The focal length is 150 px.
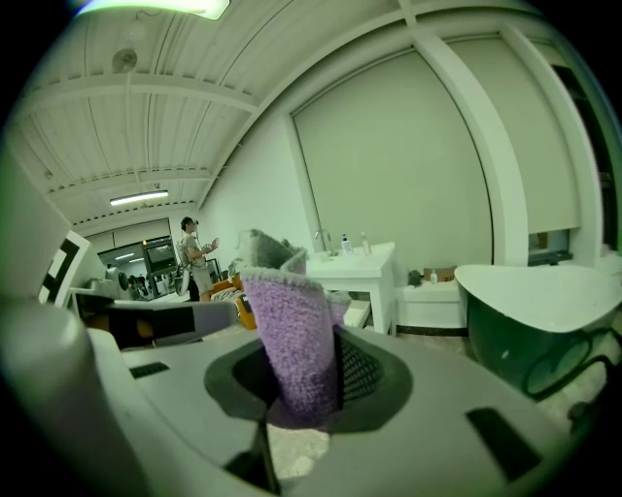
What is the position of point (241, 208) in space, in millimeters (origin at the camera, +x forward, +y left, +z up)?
(2208, 1151, 676)

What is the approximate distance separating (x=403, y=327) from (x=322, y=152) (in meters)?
1.831

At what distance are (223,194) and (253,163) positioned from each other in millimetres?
1253

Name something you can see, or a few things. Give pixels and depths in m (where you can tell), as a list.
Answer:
- towel (292,335): 0.068 m
- white sink cabinet (363,265)

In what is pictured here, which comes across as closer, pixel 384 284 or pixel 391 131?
pixel 384 284

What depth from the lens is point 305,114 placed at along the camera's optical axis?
134.2 cm

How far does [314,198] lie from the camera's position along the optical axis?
155.2cm

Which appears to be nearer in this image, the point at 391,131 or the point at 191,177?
the point at 391,131

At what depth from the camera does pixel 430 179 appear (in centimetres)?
87.8

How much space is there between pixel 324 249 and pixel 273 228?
0.699m

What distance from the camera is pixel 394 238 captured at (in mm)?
1156

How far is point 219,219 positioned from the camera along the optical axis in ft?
9.630

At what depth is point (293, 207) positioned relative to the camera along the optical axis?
152.5 cm

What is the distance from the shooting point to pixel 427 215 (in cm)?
95.8

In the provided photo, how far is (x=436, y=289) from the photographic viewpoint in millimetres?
855

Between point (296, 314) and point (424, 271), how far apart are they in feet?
4.393

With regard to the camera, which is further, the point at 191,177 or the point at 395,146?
the point at 191,177

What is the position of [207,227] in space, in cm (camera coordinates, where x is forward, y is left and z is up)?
(367.4, 300.8, 63.3)
